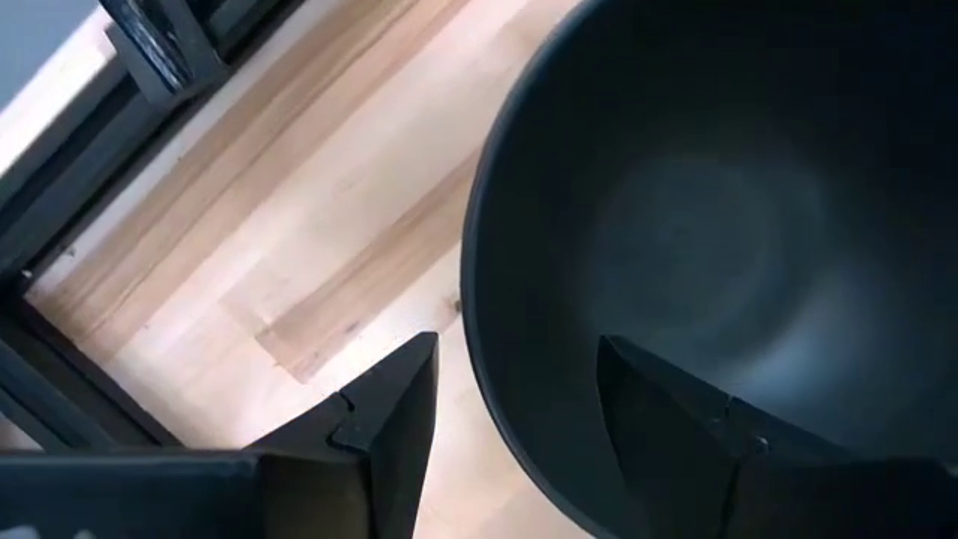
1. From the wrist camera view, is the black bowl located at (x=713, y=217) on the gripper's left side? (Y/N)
N
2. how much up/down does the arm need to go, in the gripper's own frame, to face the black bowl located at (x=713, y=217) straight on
0.017 m up
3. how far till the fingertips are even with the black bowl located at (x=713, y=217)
0.067 m
